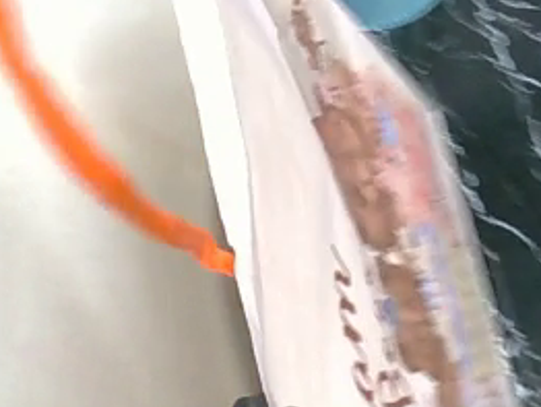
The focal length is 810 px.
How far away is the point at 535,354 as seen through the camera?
0.43 m

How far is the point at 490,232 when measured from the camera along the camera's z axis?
453mm

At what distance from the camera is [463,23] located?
1.631 ft

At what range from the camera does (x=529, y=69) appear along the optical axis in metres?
0.48
